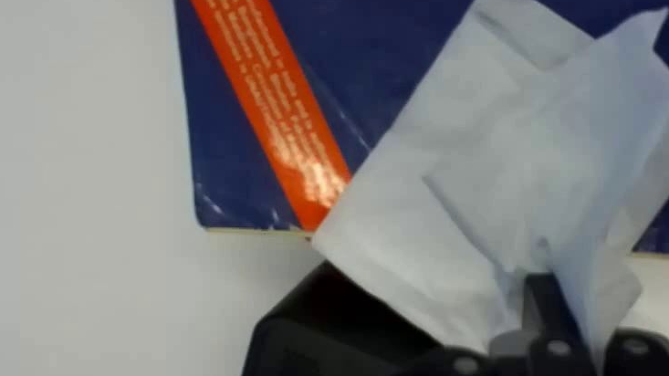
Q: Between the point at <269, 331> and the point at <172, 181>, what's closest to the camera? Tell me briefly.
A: It's the point at <269, 331>.
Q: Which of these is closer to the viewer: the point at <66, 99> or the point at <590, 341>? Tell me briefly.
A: The closer one is the point at <590, 341>.
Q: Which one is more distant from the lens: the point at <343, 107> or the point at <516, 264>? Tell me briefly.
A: I'd go with the point at <343, 107>.
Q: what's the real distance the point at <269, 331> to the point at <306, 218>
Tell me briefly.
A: 3.8 cm or so.
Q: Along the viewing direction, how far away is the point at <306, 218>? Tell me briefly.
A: 22.2 cm from the camera.
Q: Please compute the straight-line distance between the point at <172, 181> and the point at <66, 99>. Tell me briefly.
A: Straight line: 5.5 cm.
